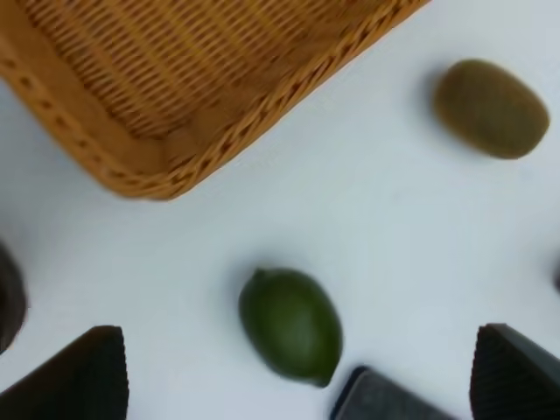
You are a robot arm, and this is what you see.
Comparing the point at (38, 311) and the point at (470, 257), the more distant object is the point at (470, 257).
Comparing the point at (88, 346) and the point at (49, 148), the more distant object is the point at (49, 148).
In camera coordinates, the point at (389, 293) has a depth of 15.0 inches.
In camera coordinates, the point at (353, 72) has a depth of 14.8 inches.
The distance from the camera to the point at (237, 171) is 14.2 inches.
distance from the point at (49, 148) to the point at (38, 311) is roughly 4.1 inches
